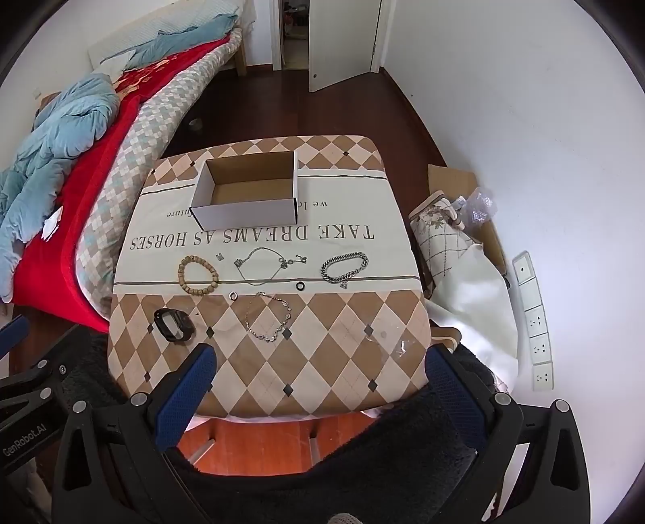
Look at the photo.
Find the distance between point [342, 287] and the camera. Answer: approx. 38.8 cm
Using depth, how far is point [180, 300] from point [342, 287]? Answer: approx. 27.0 cm
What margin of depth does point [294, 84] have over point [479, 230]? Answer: approx. 68.3 cm
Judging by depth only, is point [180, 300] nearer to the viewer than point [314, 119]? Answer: yes
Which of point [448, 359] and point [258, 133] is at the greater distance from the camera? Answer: point [258, 133]
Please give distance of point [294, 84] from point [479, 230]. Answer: approx. 165.1 cm
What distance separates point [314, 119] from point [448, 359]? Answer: approx. 151.8 cm
